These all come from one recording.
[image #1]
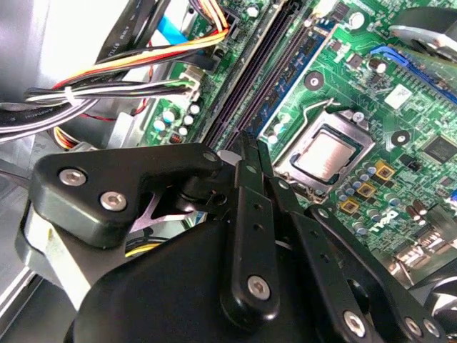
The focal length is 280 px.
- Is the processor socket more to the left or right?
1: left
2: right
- 2
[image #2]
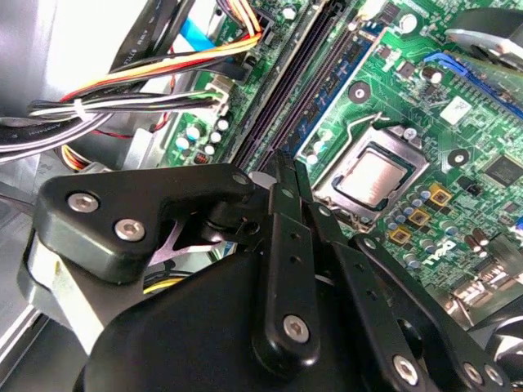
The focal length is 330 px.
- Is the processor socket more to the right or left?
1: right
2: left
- 1
